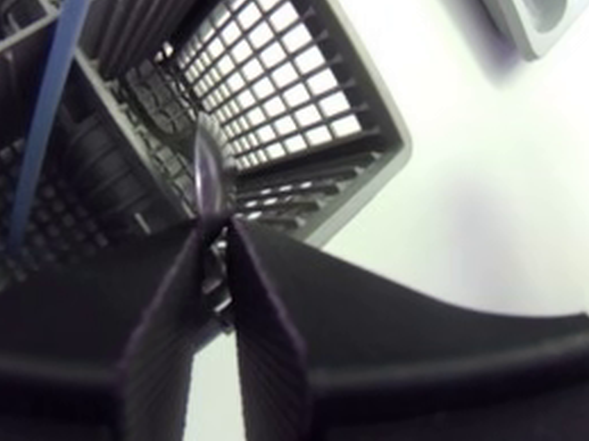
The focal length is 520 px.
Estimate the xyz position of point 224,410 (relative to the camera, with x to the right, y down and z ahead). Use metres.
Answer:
(-0.030, 0.092, 0.235)

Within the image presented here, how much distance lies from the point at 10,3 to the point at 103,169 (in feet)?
0.161

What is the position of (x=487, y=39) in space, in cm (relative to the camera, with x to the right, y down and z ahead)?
(13.7, -11.7, 32.3)

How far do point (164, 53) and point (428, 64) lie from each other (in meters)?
0.167

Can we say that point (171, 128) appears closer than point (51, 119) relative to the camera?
No

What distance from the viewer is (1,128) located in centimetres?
14.4

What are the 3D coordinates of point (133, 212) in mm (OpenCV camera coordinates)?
(-41, -1, 127)

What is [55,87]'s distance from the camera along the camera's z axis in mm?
103

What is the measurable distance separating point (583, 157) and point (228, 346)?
1.033ft

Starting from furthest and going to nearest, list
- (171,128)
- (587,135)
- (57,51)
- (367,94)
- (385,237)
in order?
(587,135) > (385,237) > (171,128) > (367,94) > (57,51)

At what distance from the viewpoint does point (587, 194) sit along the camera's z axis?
14.72 inches

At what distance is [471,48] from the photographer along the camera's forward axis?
12.39 inches

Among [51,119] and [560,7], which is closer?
[51,119]

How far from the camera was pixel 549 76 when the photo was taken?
356 millimetres

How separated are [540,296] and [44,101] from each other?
342mm

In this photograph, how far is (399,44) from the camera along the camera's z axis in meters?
0.286

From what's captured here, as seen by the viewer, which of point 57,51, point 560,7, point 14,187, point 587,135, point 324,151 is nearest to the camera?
point 57,51

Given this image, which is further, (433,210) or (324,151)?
(433,210)

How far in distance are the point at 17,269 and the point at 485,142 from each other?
27.6 centimetres

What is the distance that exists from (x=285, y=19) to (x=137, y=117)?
0.317ft

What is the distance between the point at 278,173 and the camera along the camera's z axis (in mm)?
180

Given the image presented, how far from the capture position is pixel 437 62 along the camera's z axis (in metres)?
0.299

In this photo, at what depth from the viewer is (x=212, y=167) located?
0.111 meters
